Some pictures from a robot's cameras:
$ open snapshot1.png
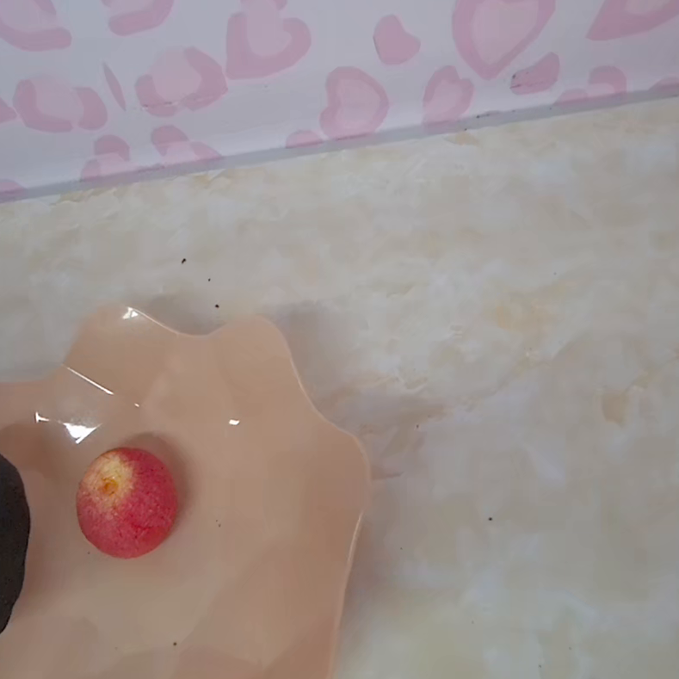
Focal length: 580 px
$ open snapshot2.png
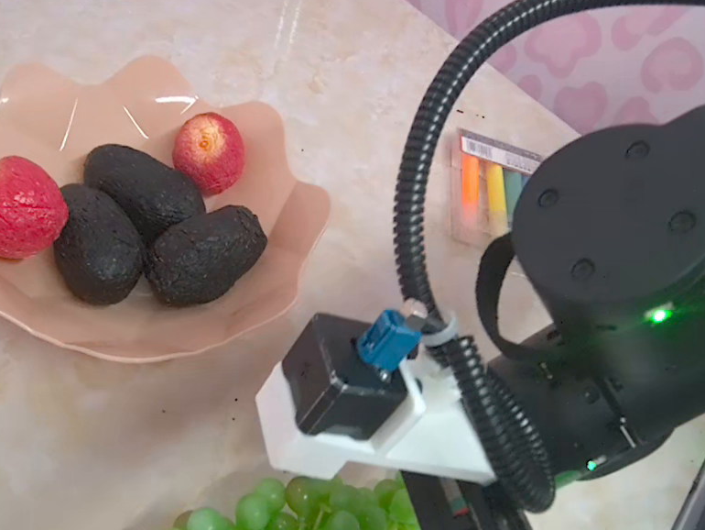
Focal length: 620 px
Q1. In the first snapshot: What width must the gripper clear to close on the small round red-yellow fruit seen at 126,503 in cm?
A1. 5.0 cm.

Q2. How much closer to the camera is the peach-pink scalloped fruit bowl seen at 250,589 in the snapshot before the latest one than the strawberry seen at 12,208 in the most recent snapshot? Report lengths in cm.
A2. 5.2 cm.

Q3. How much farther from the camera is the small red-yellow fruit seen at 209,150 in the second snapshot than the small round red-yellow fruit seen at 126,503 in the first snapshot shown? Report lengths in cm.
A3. 14.5 cm.

